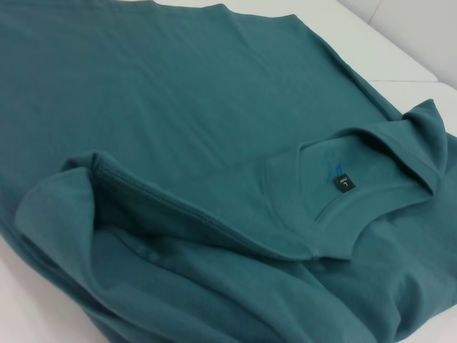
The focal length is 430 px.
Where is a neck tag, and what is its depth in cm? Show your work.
Location: (345, 183)
Endpoints: (337, 175), (349, 190)
Apparent size = √((349 - 337)² + (190 - 175)²) = 19 px
Actual size ≈ 1.6 cm
Distance = focal length · actual size / apparent size = 430 · 1.6 / 19 = 36.2 cm
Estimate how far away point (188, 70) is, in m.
0.431
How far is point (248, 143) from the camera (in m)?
0.371
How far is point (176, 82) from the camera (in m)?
0.402
